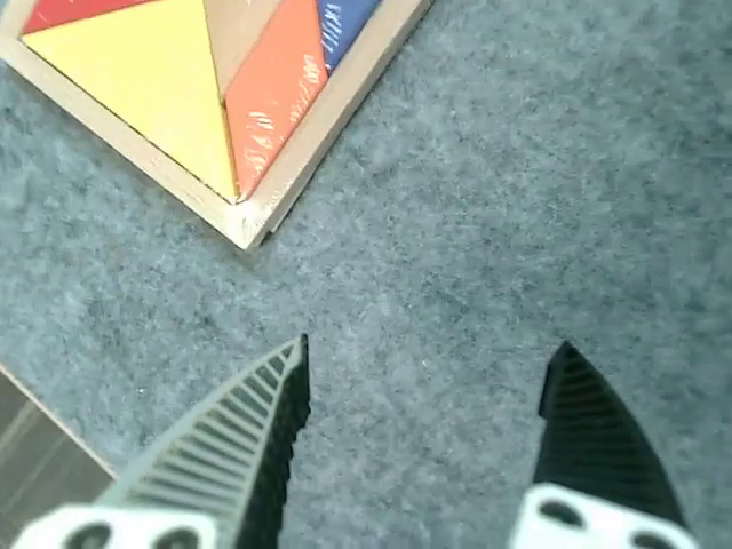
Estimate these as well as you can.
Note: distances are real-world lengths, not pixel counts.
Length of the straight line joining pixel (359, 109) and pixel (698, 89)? Roughly 9.4 centimeters.
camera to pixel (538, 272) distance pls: Roughly 15.6 centimeters.
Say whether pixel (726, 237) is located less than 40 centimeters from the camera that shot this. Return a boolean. True
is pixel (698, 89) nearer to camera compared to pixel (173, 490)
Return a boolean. False
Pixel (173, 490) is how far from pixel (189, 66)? Roughly 12.2 centimeters.
